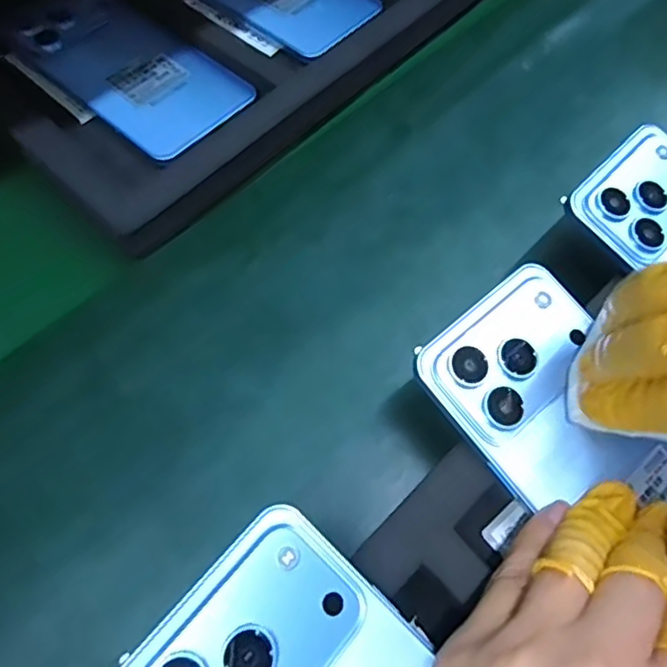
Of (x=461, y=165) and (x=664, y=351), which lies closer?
(x=664, y=351)

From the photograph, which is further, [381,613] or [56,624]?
[56,624]

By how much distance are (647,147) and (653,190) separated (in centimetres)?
2.6

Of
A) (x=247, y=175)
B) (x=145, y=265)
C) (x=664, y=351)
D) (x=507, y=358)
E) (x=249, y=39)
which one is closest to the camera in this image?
(x=664, y=351)

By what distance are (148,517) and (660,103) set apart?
14.64 inches

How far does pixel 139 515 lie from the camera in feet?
0.852

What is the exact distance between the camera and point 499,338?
9.57 inches

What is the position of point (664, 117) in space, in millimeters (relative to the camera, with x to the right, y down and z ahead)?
(209, -137, 358)

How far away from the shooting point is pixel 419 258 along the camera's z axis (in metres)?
0.310

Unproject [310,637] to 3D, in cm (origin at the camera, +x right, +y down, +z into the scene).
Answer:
(-0.7, 9.6, 20.6)

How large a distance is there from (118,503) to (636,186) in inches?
10.57

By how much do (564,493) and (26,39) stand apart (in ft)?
1.246

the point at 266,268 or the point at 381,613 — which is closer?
the point at 381,613

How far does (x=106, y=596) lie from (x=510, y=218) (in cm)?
25.5

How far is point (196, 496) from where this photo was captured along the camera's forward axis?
0.263m

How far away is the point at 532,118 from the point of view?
1.164 feet

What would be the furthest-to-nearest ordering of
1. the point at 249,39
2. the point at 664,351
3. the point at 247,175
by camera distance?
the point at 249,39
the point at 247,175
the point at 664,351

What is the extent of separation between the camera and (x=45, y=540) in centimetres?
25.8

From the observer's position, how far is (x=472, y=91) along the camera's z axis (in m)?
0.360

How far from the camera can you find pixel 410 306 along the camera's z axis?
0.980 feet

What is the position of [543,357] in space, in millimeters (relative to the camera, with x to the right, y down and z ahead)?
(85, 9, 244)

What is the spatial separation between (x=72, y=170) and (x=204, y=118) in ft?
0.258

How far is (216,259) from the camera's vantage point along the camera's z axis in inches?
12.02
